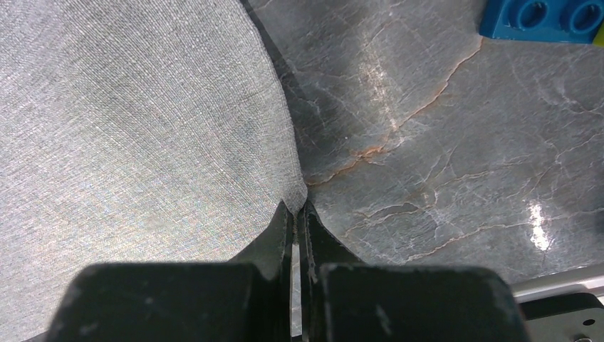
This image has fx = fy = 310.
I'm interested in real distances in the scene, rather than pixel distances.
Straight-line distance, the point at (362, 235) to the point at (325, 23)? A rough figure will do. Approximately 10 centimetres.
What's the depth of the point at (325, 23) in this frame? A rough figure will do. The depth is 11 centimetres.
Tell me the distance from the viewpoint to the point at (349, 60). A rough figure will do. Somewhere near 11 centimetres.
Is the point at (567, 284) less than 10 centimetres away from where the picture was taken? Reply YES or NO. NO
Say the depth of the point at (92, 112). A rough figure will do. That's 13 centimetres.
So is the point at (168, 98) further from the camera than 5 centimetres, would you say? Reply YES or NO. YES
